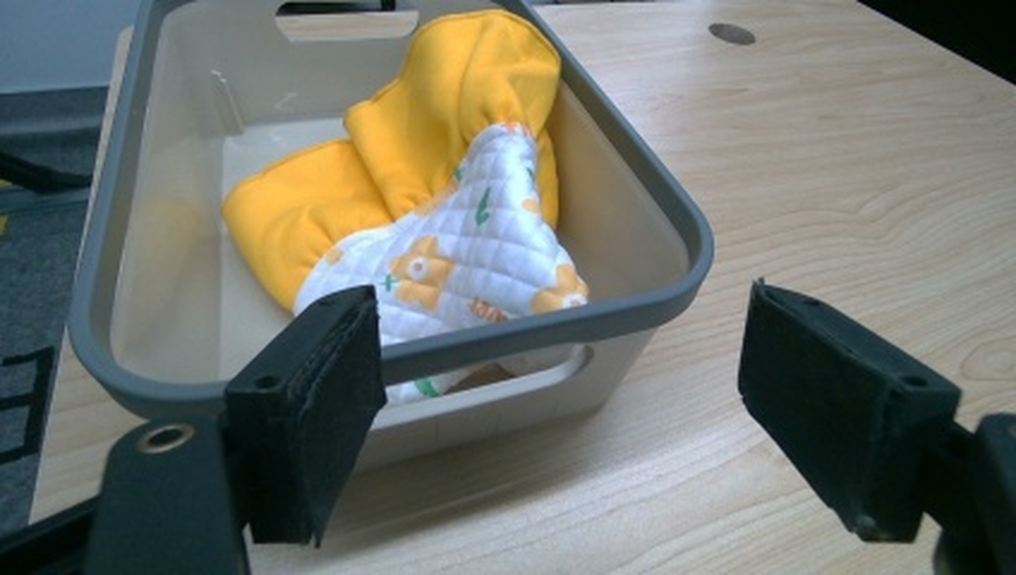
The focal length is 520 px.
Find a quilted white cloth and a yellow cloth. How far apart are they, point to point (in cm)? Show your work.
Quilted white cloth: pixel (468, 267), depth ~ 19.5 cm
Yellow cloth: pixel (475, 82), depth ~ 21.5 cm
Gap in the image plane ~ 7.7 cm
Depth gap = 21.5 - 19.5 = 2.0 cm
Straight-line distance = sqrt(gap in the image plane**2 + depth gap**2) = sqrt(7.7**2 + 2.0**2) = 8.0 cm
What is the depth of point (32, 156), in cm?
115.3
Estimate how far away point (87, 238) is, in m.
0.151
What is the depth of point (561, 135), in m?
0.267
